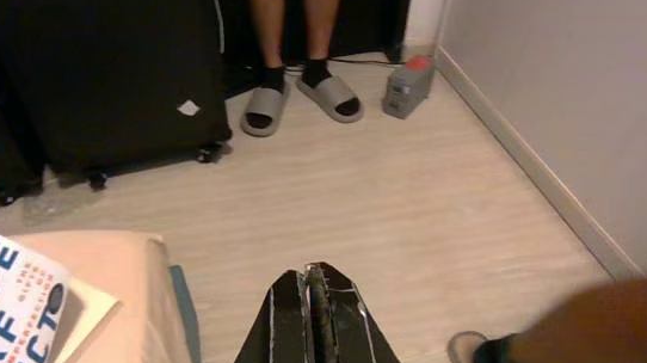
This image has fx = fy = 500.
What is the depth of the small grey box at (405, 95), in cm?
141.3
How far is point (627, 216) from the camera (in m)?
0.97
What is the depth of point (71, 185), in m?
1.32
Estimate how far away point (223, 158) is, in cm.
137.7
